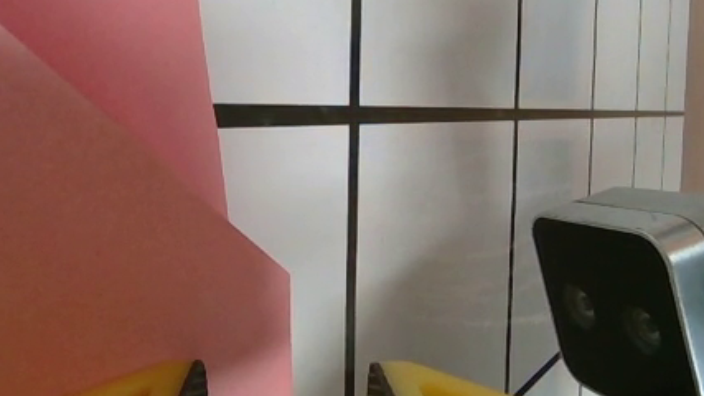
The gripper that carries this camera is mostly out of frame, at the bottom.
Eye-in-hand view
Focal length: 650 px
> Estimate how far the pink paper at pixel (7, 259) sits to the left or right of the gripper tips. No need to be exact. Write numbers in words.
Three centimetres left
> up or down in the cam view to aim at the pink paper at pixel (7, 259)
Up
> How far into the scene is the pink paper at pixel (7, 259), counting from the camera? No need to be exact. Write numbers in words.
Seven centimetres
